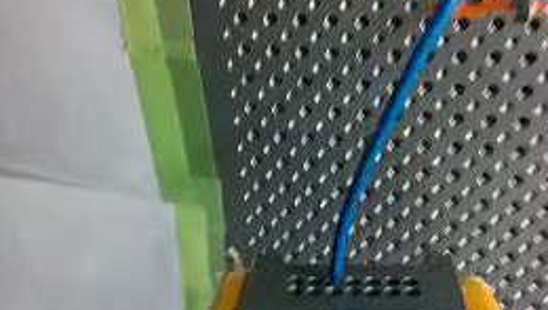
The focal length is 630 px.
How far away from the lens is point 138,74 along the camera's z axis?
0.47m

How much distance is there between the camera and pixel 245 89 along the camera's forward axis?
0.44 metres

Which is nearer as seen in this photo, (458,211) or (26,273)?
(458,211)

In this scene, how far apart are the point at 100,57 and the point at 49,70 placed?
47 millimetres

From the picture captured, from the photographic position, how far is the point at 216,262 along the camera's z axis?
512mm

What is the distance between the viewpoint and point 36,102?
509 mm

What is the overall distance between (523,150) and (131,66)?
27.3cm

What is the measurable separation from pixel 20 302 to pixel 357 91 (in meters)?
0.41

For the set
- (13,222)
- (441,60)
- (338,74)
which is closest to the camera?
(441,60)

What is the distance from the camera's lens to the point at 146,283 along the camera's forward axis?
21.79 inches

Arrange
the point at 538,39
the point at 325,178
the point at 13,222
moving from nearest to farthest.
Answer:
the point at 538,39, the point at 325,178, the point at 13,222

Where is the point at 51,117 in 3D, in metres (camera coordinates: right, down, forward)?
(-0.168, -0.028, 0.510)

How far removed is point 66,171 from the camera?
530 mm

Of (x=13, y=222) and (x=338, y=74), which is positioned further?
(x=13, y=222)

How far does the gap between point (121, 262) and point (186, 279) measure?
63 millimetres

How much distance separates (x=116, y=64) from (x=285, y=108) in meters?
0.12

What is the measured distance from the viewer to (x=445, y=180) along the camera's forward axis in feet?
1.36

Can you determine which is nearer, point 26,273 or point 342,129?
point 342,129

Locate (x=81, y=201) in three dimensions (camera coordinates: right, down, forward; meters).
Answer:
(-0.156, 0.039, 0.537)

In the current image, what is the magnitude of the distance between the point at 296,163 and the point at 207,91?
0.256 feet

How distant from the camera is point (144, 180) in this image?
0.50 metres

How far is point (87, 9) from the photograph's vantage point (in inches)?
18.07

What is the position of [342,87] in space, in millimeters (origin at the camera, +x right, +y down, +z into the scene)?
(45, -44, 415)
